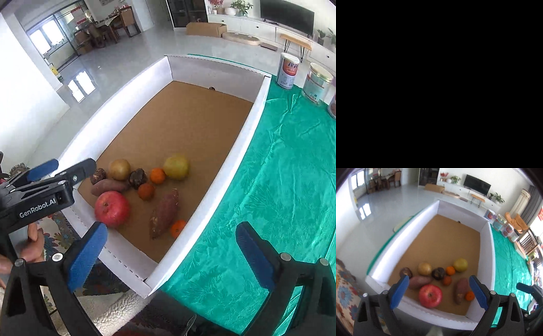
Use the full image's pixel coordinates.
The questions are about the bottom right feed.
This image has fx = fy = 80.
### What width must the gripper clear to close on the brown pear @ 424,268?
~1.7 in

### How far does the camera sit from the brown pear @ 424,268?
~8.7 in

